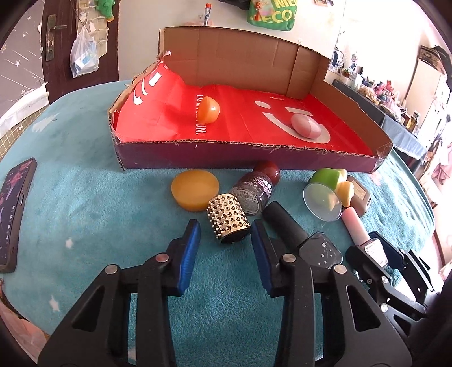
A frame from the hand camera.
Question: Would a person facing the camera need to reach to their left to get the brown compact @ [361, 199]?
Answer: yes

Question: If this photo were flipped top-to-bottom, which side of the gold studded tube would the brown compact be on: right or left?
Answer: right

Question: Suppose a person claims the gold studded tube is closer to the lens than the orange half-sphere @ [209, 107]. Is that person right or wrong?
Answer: right

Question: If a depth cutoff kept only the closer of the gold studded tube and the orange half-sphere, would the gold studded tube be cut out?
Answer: no

